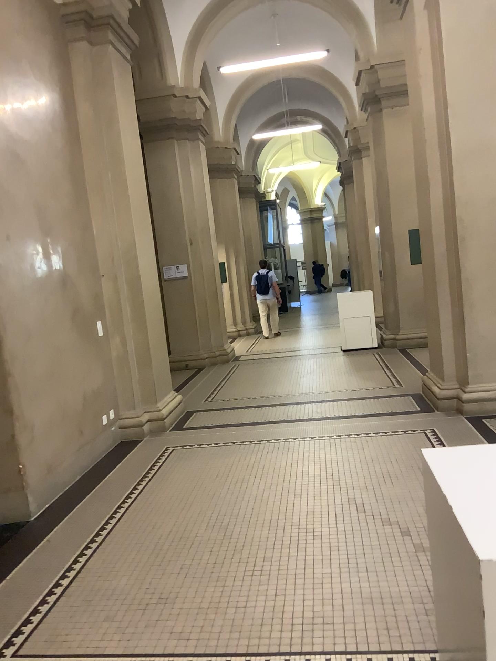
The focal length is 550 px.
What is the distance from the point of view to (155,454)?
493 cm

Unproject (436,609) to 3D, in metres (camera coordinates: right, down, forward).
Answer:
(0.52, 0.79, 1.52)

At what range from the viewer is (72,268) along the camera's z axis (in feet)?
16.2

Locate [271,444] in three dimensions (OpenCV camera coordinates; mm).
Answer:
(216, 1071, 4867)

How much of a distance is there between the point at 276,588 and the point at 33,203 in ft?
10.8

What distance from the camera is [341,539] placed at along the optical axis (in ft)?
10.0

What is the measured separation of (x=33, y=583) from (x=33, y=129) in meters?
3.37

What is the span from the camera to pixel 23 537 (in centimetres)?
356

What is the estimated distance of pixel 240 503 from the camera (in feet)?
12.1

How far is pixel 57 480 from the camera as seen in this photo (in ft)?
14.1

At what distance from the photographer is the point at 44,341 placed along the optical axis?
4277 mm

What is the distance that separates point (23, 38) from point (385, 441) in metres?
4.36

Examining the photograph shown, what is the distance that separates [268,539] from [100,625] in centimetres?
102

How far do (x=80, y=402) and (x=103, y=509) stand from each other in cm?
121

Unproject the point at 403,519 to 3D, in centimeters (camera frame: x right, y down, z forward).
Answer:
(91, 114, 321)

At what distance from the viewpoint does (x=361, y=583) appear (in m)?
2.62

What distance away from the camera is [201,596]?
2670mm
